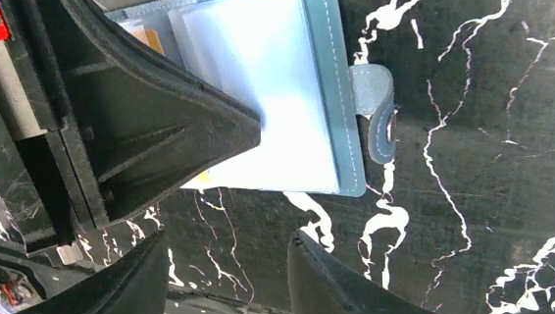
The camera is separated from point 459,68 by 16.6 cm.
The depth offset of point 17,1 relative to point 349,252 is -14.1 cm.
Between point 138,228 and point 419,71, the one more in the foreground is point 419,71.
